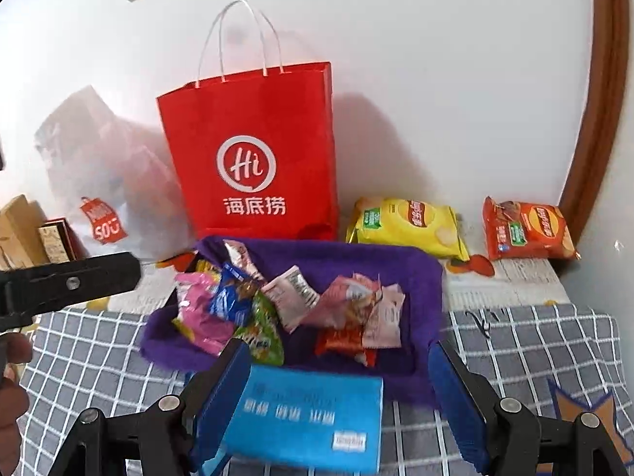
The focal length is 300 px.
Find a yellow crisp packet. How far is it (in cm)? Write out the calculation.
Location: (406, 224)
Opposite edges: (352, 215), (461, 236)
Size in pixels = √((461 − 352)² + (236 − 215)²) = 111 px
Real size ≈ 18.3 cm
Depth = focal length × real size / size in pixels = 300 × 18.3 / 111 = 49.5 cm
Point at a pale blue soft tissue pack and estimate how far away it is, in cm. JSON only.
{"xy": [305, 421], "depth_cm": 22.7}
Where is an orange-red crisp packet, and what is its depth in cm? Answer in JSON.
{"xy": [525, 229], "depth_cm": 45.7}
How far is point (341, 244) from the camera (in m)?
0.443
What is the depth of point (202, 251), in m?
0.432
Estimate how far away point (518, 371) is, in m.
0.305
